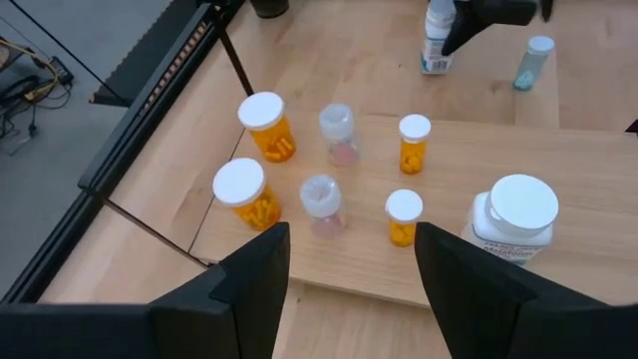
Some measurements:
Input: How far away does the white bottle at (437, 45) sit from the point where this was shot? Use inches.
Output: About 16.4 in
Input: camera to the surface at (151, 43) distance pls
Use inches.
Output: About 89.5 in
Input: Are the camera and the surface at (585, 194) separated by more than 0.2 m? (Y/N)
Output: Y
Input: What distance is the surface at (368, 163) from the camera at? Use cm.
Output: About 33.8 cm
